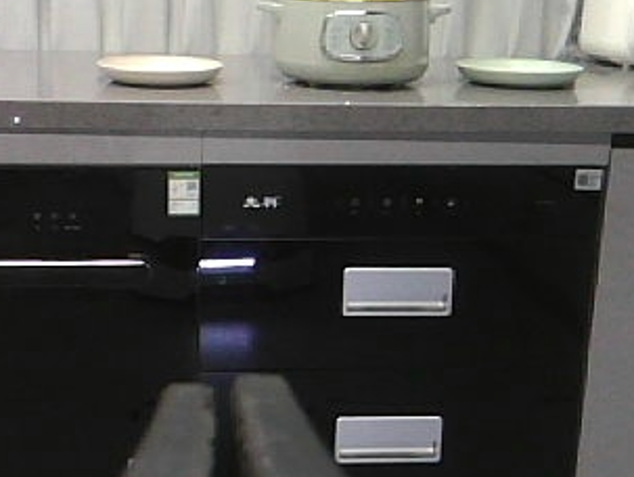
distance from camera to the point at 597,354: 1.61 m
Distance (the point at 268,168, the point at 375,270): 0.22 m
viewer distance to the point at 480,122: 1.46 m
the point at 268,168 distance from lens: 1.44 m
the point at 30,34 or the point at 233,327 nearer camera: the point at 233,327
